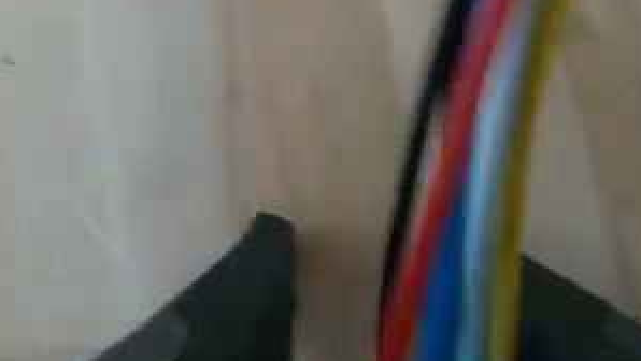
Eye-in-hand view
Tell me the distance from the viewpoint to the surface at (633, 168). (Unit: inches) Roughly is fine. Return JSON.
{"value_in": 4}

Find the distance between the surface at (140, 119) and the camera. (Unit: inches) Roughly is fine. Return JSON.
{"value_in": 4}

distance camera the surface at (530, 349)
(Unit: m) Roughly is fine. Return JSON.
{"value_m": 0.07}

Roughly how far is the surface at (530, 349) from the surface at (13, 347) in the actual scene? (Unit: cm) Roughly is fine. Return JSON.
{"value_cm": 8}

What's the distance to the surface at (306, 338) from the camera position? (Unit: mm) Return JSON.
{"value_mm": 103}

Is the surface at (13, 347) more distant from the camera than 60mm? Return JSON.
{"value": true}

